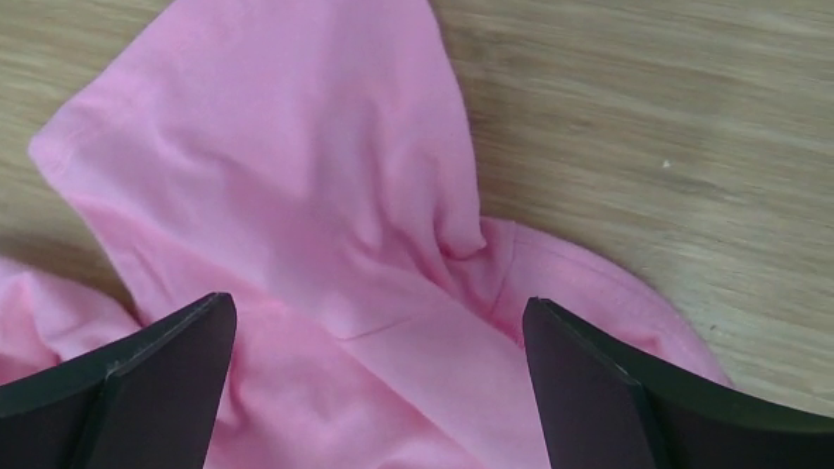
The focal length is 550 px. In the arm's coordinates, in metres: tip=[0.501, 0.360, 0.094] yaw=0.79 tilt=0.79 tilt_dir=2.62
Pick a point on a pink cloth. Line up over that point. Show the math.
Pink cloth: at (272, 154)
Where the gripper would land: (411, 277)
Error right in the image ≈ -0.059 m
Error up in the image ≈ 0.044 m
Image right, in the arm's axes = (cos(yaw), sin(yaw)) = (cos(0.79), sin(0.79)) = (0.704, 0.710)
Image up, in the arm's axes = (-sin(yaw), cos(yaw)) = (-0.710, 0.704)
Move = error right × image right + error up × image up = -0.059 × (0.704, 0.710) + 0.044 × (-0.710, 0.704) = (-0.073, -0.011) m
Target = tip + move = (0.501, 0.360) + (-0.073, -0.011) = (0.428, 0.349) m
Length of the move = √((-0.073)² + (-0.011)²) = 0.074 m
Lined up already (within 0.02 m)? 0.074 ≥ 0.02, so no
